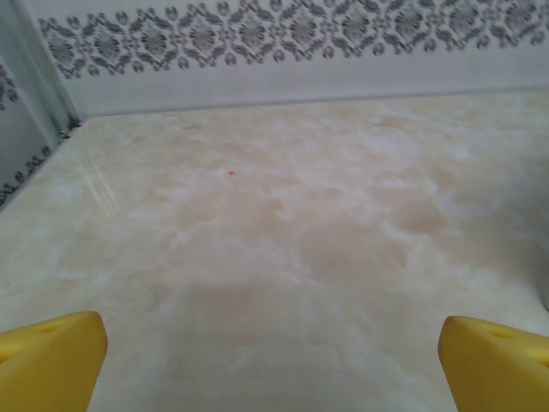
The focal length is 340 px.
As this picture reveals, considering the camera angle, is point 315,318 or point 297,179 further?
point 297,179

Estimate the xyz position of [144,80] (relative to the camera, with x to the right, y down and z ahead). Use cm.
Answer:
(-16.2, -16.7, 43.6)

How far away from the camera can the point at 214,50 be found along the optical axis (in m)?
0.41

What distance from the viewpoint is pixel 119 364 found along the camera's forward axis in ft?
0.60

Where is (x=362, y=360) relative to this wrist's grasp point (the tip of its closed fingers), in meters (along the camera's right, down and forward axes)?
(0.048, 0.045, 0.081)

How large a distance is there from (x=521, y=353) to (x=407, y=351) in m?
0.12

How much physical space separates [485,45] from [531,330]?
0.35 metres

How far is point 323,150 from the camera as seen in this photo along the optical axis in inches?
12.76

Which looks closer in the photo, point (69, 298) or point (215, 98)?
point (69, 298)

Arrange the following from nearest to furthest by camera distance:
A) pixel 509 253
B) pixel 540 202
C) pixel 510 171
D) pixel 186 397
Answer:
pixel 186 397 < pixel 509 253 < pixel 540 202 < pixel 510 171

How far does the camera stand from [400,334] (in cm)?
18.4

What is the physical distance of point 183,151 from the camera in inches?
13.59

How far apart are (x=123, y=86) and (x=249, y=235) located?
31.8cm

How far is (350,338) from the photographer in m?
0.18

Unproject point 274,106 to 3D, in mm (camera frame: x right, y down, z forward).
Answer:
(6, -123, 403)

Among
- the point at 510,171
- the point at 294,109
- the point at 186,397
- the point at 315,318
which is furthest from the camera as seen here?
the point at 294,109

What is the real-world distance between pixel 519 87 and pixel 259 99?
0.33 m

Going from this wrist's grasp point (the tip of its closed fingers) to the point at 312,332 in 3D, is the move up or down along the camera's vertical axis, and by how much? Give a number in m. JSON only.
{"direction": "down", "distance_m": 0.035}

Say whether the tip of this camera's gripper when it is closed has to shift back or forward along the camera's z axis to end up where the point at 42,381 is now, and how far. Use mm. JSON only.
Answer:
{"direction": "back", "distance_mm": 23}

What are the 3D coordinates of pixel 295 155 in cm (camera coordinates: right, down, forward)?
(2.5, -5.0, 32.2)

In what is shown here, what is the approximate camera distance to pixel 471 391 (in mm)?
81

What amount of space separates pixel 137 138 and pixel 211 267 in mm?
215

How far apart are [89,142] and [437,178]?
36.0cm

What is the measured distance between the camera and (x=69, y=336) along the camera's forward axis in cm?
7.9

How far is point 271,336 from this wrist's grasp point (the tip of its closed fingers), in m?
0.10

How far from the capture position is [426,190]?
0.27 m

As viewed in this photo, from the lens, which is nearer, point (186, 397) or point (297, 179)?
point (186, 397)
